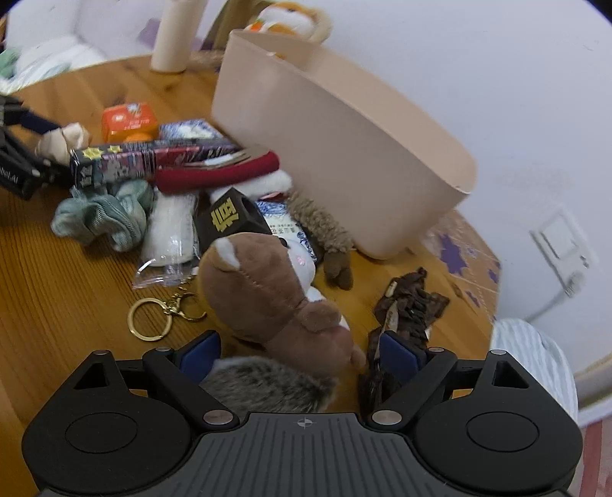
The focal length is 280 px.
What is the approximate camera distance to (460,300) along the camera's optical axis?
12.89 inches

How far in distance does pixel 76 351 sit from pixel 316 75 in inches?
17.92

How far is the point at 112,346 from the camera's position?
0.146m

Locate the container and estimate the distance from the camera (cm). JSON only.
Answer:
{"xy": [344, 145], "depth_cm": 21.4}

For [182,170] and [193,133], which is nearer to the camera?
[182,170]

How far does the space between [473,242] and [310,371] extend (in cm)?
42.3

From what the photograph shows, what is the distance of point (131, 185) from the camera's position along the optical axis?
18.2 centimetres

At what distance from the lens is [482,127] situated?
37.4cm

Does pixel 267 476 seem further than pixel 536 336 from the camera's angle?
No

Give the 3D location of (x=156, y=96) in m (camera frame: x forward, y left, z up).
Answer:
(0.301, 0.204, 0.238)

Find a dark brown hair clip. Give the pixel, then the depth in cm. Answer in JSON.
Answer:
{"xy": [409, 306], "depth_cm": 21.8}

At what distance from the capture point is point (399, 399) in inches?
2.56

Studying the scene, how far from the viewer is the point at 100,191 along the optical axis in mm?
169

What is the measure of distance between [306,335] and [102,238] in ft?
0.551

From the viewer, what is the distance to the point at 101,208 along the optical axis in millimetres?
136

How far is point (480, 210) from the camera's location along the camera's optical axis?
448mm

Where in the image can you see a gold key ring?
[152,317]

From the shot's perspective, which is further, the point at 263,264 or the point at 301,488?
the point at 263,264

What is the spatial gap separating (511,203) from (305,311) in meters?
0.469

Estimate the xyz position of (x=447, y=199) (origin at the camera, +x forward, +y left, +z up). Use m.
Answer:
(0.201, -0.113, 0.055)
